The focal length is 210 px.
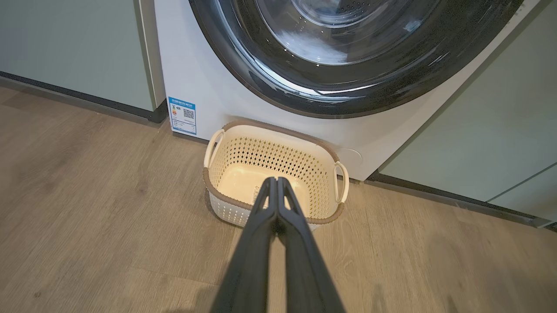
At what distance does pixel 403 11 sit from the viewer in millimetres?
327

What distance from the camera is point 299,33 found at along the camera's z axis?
38.4cm

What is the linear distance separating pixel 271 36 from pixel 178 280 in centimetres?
49.7

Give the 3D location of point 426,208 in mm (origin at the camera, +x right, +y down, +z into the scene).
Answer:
(498, 190, 698)

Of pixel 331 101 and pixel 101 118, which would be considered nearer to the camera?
pixel 331 101

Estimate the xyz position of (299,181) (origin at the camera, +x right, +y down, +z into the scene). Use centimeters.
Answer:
(6.4, 8.6, 61.7)

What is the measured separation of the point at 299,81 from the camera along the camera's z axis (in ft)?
1.348

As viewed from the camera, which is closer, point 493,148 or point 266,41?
point 266,41

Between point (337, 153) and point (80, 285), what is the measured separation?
0.615 metres

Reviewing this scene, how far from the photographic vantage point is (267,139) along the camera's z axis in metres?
0.555

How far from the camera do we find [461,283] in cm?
55.2

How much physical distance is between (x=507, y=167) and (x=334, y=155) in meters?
0.482

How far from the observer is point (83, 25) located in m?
0.400

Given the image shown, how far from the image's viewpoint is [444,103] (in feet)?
1.406

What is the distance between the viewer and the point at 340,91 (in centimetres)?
41.1

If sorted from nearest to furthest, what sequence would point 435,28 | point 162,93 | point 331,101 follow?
point 435,28, point 331,101, point 162,93

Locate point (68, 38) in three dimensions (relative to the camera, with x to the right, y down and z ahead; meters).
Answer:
(-0.437, -0.240, 0.423)

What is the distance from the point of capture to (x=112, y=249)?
422 millimetres

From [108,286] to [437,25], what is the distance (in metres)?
0.716

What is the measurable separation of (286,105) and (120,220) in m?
0.441

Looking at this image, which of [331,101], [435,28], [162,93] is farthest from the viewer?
[162,93]
